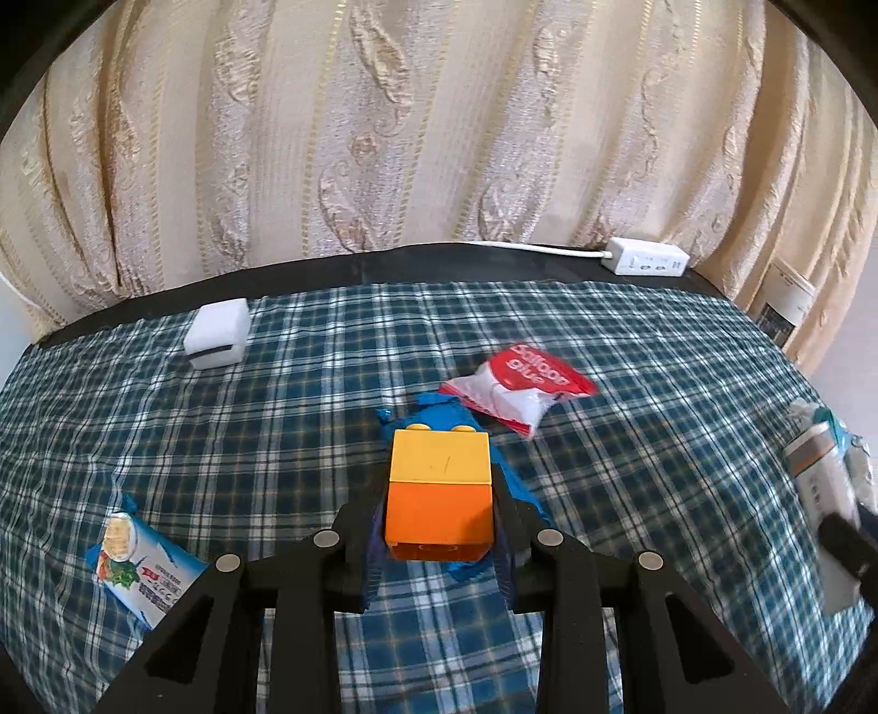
does moving the small white box at x=214, y=340 to the white power strip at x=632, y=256 mean bringing it closer to the camera or farther from the camera?
=> Farther.
For reaching the white power strip, does the red-and-white packet go up or down in the picture?
=> Up.
Is the yellow-and-orange toy brick at x=440, y=514 narrow enough to fit in the gripper, which opens to 6.5 cm? (yes/no)
=> Yes.
Using the wrist camera's axes, express the position of the red-and-white packet at x=522, y=380 relative to the yellow-and-orange toy brick at x=440, y=514 as left/right, up/down and forward/back distances. No need to be exact.
=> Right: 5 cm, up: 4 cm, forward: 10 cm.
Which side of the image would the small white box at x=214, y=340 move toward on its way to the yellow-and-orange toy brick at x=440, y=514, the left or the right?
=> Right.
In the photo, does the small white box at x=214, y=340 lie right or left of the white power strip?
=> Left.
Looking from the yellow-and-orange toy brick at x=440, y=514 in the image, is the small white box at x=214, y=340 up or down?
=> Up.
